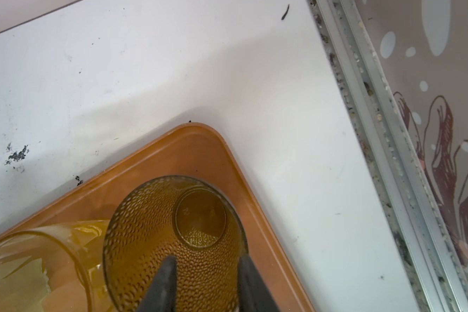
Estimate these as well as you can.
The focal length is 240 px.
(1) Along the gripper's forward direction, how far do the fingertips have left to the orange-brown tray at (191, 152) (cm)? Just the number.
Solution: 13.2
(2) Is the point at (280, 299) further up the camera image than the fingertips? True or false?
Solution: False
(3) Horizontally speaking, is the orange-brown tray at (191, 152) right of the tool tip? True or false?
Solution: False
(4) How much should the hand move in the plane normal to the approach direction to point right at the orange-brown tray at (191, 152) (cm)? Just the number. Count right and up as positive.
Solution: -1.3, -3.0
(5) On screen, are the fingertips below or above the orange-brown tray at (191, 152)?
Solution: Below
